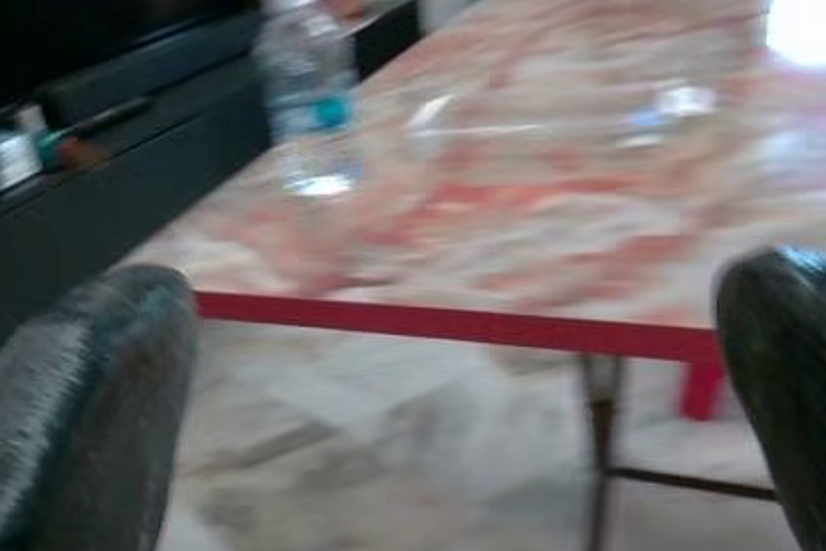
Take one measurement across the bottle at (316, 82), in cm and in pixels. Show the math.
Physical size ≈ 5.5 cm
Edges: (266, 86), (353, 80)
Apparent size = sqrt((353 - 266)^2 + (86 - 80)^2) = 87 px
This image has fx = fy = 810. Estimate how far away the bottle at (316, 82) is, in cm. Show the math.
Depth = focal length * physical size / apparent size = 810 * 5.5 / 87 = 51.2 cm
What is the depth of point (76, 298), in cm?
7.7
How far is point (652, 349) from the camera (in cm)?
33.8
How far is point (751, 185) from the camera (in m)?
0.436
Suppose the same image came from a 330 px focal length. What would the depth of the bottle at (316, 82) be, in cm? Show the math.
Depth = focal length * physical size / apparent size = 330 * 5.5 / 87 = 20.9 cm
